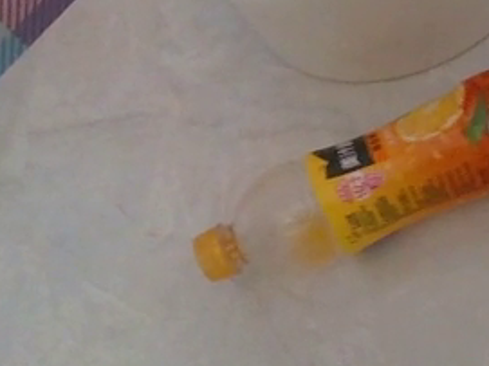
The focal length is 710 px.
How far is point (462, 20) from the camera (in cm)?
44.3
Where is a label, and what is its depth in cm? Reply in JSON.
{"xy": [466, 145], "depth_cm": 36.6}
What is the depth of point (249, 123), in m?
0.51
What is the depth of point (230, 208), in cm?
47.5
